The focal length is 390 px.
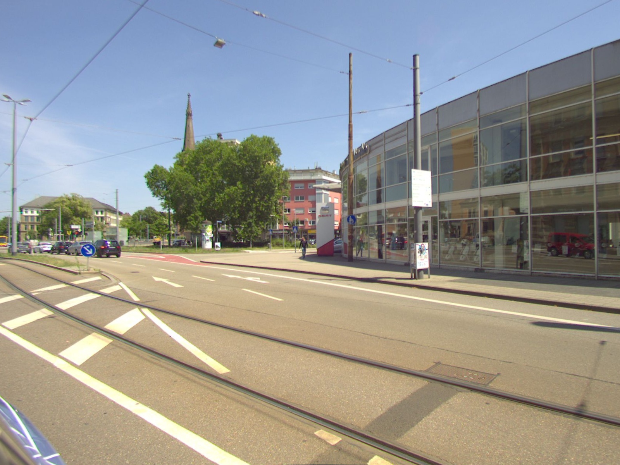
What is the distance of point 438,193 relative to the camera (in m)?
17.0

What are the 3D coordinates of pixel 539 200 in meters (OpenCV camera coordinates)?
(8.68, -1.18, 14.25)

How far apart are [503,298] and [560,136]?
1204 centimetres

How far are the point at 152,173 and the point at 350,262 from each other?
214 ft

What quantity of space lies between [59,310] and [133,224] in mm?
60710

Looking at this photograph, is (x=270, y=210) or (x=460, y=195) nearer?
(x=460, y=195)

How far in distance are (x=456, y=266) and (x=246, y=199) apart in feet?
167

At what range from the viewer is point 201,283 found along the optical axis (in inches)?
534

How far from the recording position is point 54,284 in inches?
539

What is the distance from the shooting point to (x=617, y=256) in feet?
40.8

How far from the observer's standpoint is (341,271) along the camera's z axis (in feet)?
57.3

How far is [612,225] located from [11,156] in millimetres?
53016

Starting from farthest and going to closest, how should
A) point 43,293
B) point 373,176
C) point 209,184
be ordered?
point 209,184, point 373,176, point 43,293

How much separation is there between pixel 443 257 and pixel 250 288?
10.4 meters

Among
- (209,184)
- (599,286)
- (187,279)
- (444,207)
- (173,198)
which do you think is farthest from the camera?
(173,198)

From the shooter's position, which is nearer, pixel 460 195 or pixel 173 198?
pixel 460 195

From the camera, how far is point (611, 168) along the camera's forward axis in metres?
11.3

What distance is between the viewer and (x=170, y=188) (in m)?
76.8

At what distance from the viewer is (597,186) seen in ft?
38.5

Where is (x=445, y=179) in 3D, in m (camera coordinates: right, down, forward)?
(5.90, -2.26, 16.59)

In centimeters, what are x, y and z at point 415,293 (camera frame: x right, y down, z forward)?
(284, 160, 1027)

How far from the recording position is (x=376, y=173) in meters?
27.7

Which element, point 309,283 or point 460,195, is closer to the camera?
point 309,283
